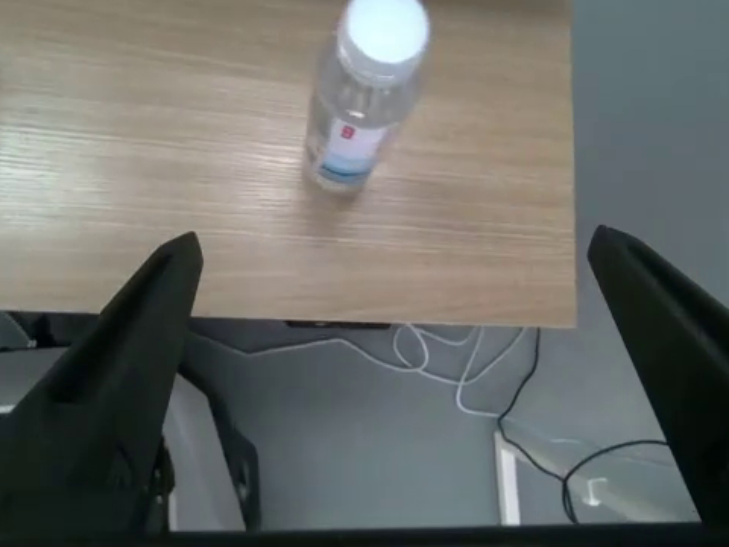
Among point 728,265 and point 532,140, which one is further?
point 728,265

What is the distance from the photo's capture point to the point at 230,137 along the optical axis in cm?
36.7

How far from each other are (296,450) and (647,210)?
3.332 ft

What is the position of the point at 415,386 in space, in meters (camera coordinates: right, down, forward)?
(0.109, 0.244, 1.074)

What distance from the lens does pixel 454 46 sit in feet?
1.352

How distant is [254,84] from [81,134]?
0.129 metres

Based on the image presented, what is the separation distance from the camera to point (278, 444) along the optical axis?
100.2 centimetres

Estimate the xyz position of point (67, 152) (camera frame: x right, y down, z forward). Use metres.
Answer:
(-0.210, -0.085, 0.343)

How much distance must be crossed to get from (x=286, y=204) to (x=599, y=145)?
1.115 metres

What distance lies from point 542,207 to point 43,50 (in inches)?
15.84

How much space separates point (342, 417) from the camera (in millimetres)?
1035

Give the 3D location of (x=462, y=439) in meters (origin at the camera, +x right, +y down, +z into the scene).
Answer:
(0.210, 0.359, 1.075)

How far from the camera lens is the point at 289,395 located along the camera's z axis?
1.021m

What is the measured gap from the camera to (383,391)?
1.059 meters

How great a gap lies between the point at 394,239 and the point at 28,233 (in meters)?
0.259

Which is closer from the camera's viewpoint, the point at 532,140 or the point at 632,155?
the point at 532,140

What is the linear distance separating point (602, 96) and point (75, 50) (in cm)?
125.3

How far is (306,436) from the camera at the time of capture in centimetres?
101.5

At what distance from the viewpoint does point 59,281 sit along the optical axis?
333mm

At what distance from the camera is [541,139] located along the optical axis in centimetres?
42.4

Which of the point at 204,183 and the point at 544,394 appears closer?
the point at 204,183
